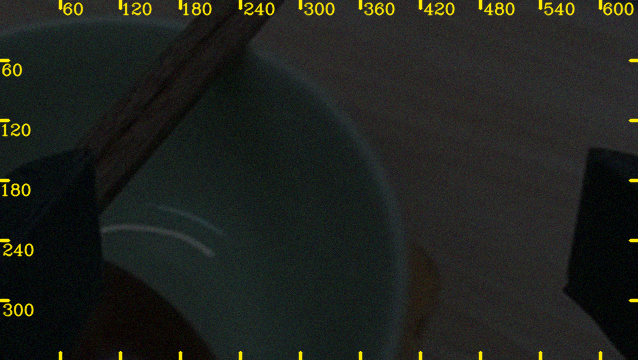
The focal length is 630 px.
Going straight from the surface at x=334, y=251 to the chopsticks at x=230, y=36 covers 5.5 centimeters.
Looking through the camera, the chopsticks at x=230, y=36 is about 14.4 centimeters away.
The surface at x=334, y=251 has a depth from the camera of 14.4 centimeters.
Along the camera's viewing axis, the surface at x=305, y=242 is 15.4 centimeters out.
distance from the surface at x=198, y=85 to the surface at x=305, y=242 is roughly 4.6 centimeters
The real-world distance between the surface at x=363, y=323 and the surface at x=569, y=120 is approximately 15.8 centimeters.
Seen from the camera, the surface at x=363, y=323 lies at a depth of 12.5 centimeters.
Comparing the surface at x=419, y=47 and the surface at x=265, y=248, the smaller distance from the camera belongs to the surface at x=265, y=248.
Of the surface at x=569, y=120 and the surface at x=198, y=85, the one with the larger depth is the surface at x=569, y=120.
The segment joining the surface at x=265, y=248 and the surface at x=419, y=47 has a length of 13.1 centimeters.
